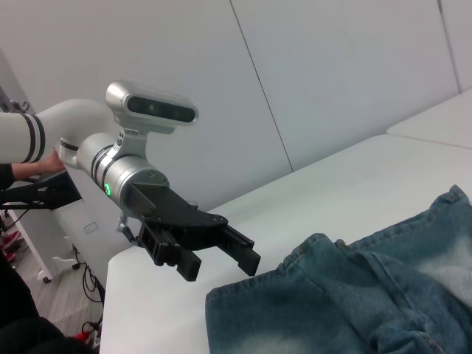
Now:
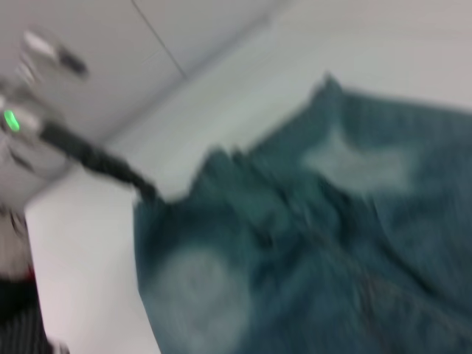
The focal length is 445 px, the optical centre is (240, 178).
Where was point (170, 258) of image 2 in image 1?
[249, 335]
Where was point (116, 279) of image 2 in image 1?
[185, 342]
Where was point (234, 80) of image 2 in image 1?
[344, 180]
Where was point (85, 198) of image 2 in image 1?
hidden
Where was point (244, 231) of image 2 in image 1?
[340, 326]
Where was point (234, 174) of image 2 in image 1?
[337, 264]
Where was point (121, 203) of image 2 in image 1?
[205, 269]
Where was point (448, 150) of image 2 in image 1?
out of view
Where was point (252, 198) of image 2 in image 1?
[355, 291]
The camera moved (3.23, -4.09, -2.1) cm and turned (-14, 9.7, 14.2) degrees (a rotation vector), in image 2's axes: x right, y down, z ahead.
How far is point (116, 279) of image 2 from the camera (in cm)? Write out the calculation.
Same point in image 1: (185, 342)
Lens distortion: small
Corrected for the turn = (185, 342) rotated by (14, -9.7, -14.2) degrees = (140, 247)
Disparity in y = 247 - 279 = -32 px
Pixels from centre = 247 - 178 = 69 px
Depth = (focal length * move down - pixels from centre * move ahead) / disparity = (445 * (-4.09) - 69 * (-2.1)) / (-32) = (-1820.05 - (-144.9)) / (-32) = -1675.15 / (-32) = 52.3 cm
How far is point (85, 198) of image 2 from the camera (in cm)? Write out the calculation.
Same point in image 1: hidden, so can't triangulate
Depth by eye ≈ 73.5 cm
